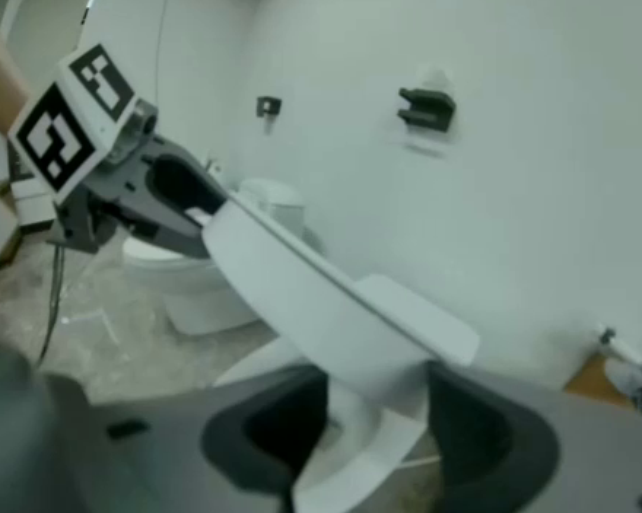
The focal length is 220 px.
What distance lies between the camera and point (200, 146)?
2051 millimetres

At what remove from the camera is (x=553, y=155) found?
0.337 meters

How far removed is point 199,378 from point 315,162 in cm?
111.5

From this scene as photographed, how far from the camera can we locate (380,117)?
75.7 centimetres

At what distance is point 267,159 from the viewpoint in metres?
1.509

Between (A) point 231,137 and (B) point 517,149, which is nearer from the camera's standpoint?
(B) point 517,149

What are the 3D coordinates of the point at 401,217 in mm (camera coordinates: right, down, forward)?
(294, -145, 759)

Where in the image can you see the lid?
(311, 284)

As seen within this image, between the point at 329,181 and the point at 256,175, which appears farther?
the point at 256,175

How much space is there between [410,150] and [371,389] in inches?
31.11

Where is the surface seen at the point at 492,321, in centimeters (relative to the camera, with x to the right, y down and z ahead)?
(53.7, 21.4, 54.4)

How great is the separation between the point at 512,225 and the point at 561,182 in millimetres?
181

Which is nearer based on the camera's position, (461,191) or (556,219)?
(556,219)

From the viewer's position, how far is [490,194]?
499mm

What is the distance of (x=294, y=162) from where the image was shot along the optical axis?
125.4 centimetres

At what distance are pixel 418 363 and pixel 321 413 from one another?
5.0 centimetres

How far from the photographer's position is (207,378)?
2.693ft

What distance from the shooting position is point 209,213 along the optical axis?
0.806ft
